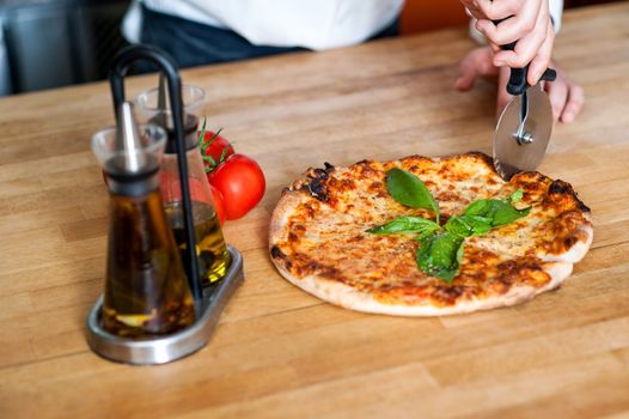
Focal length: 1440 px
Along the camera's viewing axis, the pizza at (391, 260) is 1.27 m out.
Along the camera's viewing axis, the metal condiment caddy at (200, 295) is 1.22 m out.
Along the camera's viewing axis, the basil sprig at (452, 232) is 1.30 m out.
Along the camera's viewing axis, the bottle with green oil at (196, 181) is 1.23 m out.
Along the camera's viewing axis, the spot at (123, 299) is 1.15 m out.
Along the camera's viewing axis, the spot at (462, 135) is 1.59 m out.
